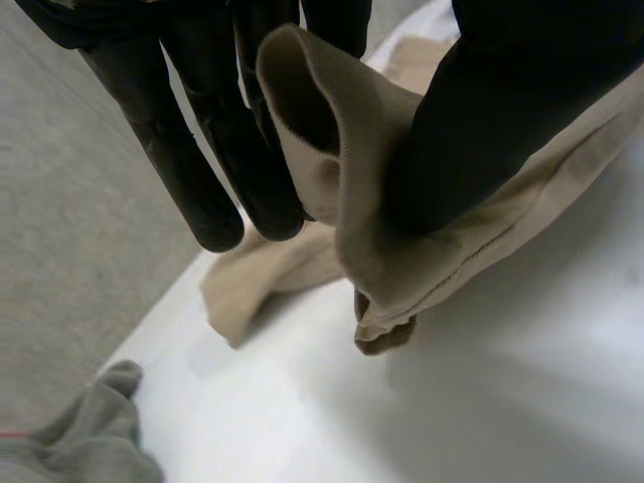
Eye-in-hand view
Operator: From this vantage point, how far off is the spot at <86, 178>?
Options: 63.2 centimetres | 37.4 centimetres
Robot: 63.2 centimetres
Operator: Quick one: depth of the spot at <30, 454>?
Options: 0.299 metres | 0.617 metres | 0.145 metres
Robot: 0.299 metres
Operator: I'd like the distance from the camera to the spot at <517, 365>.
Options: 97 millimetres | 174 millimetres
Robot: 174 millimetres
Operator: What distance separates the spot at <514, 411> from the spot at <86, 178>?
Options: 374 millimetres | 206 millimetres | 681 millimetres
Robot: 681 millimetres
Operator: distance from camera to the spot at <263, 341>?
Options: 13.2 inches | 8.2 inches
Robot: 13.2 inches
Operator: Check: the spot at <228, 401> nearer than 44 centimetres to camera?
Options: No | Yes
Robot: Yes
